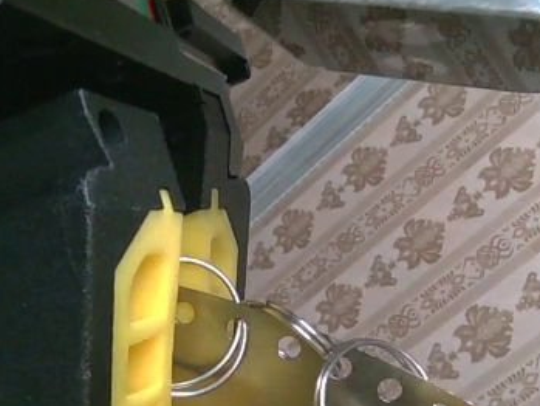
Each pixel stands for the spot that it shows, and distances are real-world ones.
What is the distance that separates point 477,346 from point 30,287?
657mm

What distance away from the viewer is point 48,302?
77 mm

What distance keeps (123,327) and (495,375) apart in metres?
0.639

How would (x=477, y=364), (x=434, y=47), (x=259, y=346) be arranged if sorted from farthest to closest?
(x=477, y=364)
(x=259, y=346)
(x=434, y=47)

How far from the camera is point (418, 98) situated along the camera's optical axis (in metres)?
0.820

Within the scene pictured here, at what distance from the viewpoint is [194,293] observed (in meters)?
0.107

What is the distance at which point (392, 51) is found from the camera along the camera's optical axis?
0.075 m

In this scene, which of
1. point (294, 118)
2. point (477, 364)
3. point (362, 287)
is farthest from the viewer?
point (294, 118)

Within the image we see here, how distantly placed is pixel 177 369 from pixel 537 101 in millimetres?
717

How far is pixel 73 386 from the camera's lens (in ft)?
0.250

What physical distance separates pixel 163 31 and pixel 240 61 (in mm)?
49

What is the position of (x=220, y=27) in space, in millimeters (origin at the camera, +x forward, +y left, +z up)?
(138, 11, 38)

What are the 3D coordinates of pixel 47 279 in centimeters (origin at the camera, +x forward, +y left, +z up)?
(7.7, 2.8, -1.0)

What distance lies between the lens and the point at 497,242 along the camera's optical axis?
68.8cm

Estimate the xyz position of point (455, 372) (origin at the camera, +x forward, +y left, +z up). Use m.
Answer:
(0.663, -0.213, -0.193)

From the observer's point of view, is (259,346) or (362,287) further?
(362,287)

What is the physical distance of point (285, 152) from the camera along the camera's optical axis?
870mm

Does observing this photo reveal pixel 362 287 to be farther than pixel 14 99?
Yes

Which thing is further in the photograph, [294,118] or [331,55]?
[294,118]

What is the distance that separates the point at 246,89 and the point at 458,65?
2.352 feet

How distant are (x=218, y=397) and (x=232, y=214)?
3.6 cm

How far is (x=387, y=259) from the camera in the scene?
30.11 inches

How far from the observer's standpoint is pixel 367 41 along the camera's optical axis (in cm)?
7.4
